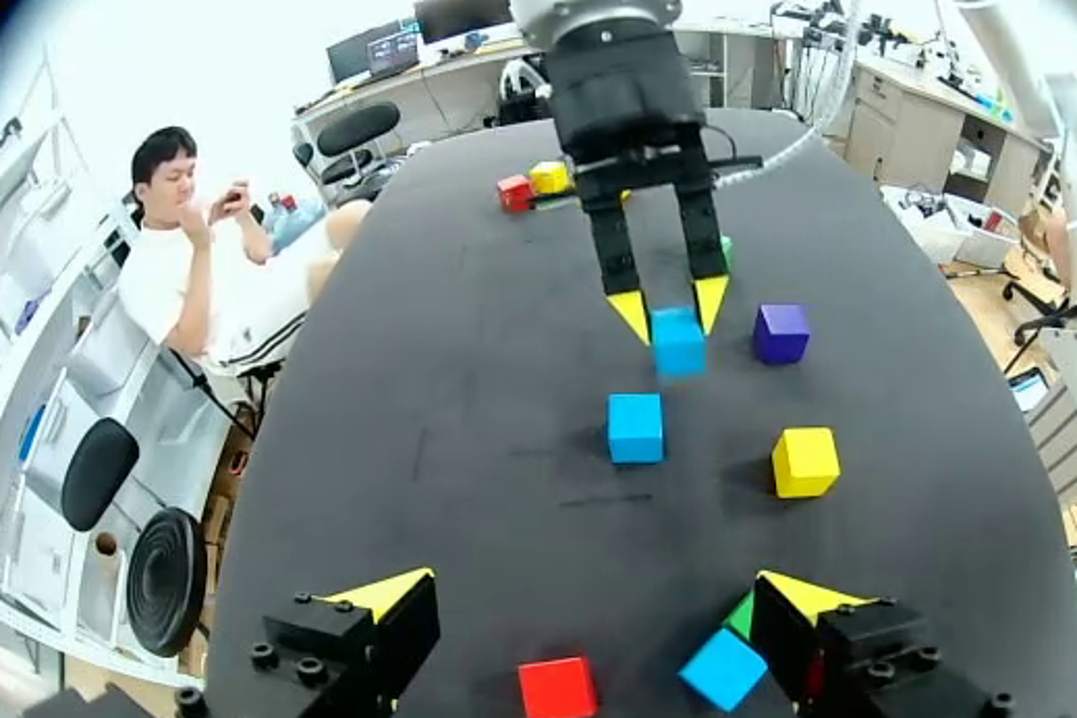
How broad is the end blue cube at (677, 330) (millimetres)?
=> It measures about 31 millimetres.
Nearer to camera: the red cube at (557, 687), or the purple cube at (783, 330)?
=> The red cube is closer to the camera.
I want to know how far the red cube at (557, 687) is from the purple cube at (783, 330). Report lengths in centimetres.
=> I get 25.4 centimetres.
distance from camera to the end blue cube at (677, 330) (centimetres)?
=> About 25.8 centimetres from the camera.
